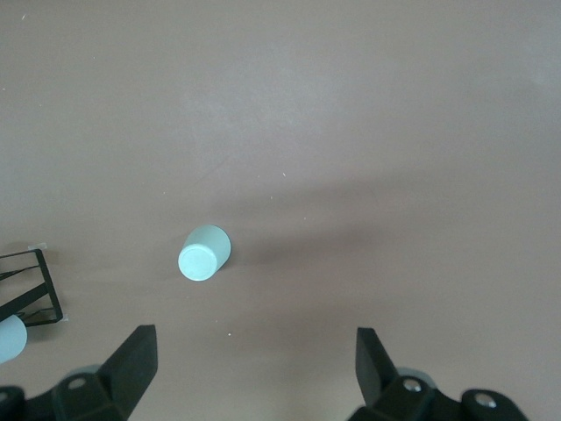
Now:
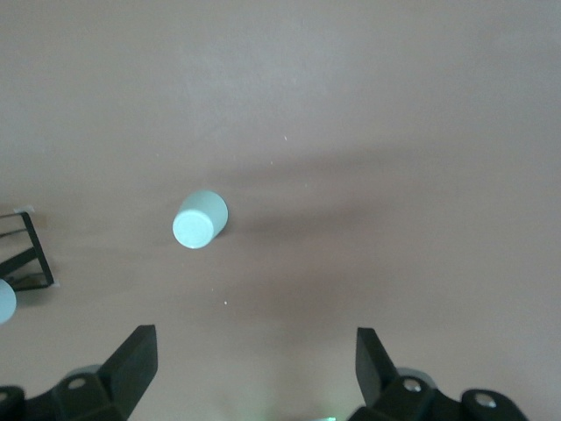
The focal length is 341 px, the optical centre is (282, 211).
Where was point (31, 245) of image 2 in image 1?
[42, 280]
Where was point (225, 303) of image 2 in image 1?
[229, 334]
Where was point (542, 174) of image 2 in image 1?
[531, 201]
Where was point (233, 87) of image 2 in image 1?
[234, 129]
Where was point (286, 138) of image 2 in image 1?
[284, 174]
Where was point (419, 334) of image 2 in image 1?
[423, 363]
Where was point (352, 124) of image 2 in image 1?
[347, 160]
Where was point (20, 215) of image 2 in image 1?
[34, 252]
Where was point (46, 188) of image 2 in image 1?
[59, 226]
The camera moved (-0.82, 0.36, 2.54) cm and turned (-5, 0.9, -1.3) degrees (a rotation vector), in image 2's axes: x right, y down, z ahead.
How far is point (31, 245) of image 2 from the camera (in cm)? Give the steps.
Same point in image 1: (42, 280)
Lens distortion: small
With the camera's turn undone = (42, 280) rotated by (5, -0.9, 1.3) degrees = (36, 245)
Parallax in x = 36 − 31 = 5 px, too small to triangulate
Depth ≈ 55.0 cm
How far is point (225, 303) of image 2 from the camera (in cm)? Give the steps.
Same point in image 1: (229, 334)
Lens distortion: small
With the camera's turn undone = (229, 334) rotated by (5, -0.9, 1.3) degrees = (223, 300)
Parallax in y = 300 − 303 = -3 px, too small to triangulate
Depth ≈ 59.0 cm
